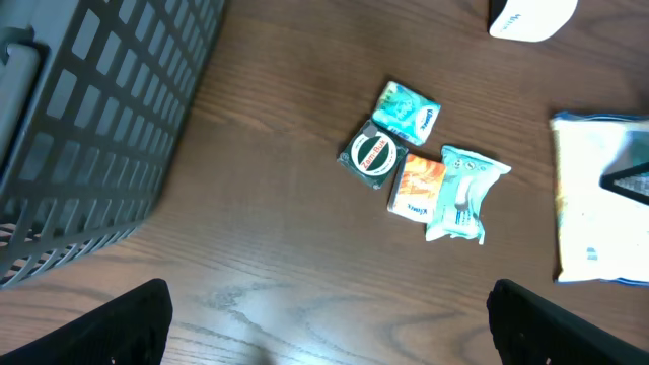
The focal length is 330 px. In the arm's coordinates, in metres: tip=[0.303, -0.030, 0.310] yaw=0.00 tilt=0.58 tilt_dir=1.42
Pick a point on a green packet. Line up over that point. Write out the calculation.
Green packet: at (372, 155)
Spot straight below the gripper: (299, 237)
Error right in the image ≈ 0.086 m
Error up in the image ≈ 0.102 m
Image right, in the arm's axes = (cos(yaw), sin(yaw)) = (cos(0.00), sin(0.00)) = (1.000, 0.000)
Image up, in the arm's axes = (-sin(yaw), cos(yaw)) = (0.000, 1.000)
Move = error right × image right + error up × image up = 0.086 × (1.000, 0.000) + 0.102 × (0.000, 1.000) = (0.086, 0.102) m
New position = tip + move = (0.303, -0.030) + (0.086, 0.102) = (0.389, 0.072) m
Distance to move = √(0.086² + 0.102²) = 0.133 m
Lined up before the move (within 0.02 m)? 0.133 ≥ 0.02, so no
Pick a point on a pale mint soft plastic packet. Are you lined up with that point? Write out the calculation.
Pale mint soft plastic packet: at (474, 171)
Spot straight below the gripper: (299, 237)
Error right in the image ≈ 0.209 m
Error up in the image ≈ 0.084 m
Image right, in the arm's axes = (cos(yaw), sin(yaw)) = (cos(0.00), sin(0.00)) = (1.000, 0.000)
Image up, in the arm's axes = (-sin(yaw), cos(yaw)) = (0.000, 1.000)
Move = error right × image right + error up × image up = 0.209 × (1.000, 0.000) + 0.084 × (0.000, 1.000) = (0.209, 0.084) m
New position = tip + move = (0.303, -0.030) + (0.209, 0.084) = (0.512, 0.054) m
Distance to move = √(0.209² + 0.084²) = 0.225 m
Lined up (within 0.02 m)? 0.225 ≥ 0.02, so no
